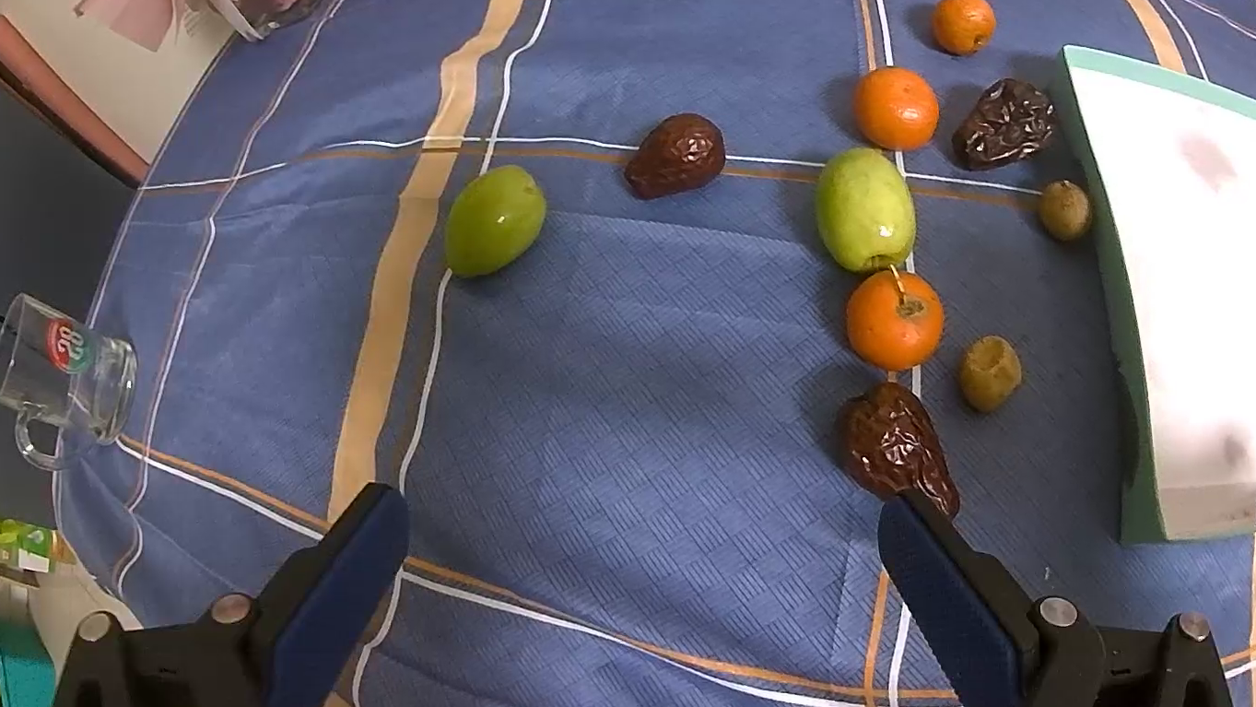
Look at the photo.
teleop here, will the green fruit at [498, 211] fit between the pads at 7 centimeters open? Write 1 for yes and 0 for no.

1

